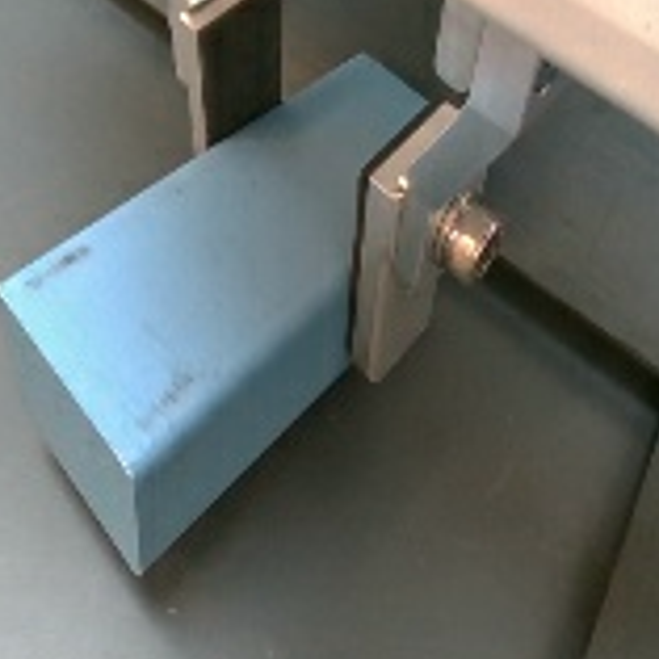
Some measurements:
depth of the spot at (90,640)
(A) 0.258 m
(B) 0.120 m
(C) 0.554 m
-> (B)
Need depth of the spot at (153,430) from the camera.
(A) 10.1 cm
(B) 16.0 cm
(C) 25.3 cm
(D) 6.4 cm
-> (A)
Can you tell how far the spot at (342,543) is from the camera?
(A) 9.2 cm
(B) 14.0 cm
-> (B)
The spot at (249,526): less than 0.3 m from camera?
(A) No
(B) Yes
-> (B)
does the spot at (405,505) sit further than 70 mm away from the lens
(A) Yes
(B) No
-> (A)
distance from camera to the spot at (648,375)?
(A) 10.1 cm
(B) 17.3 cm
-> (B)
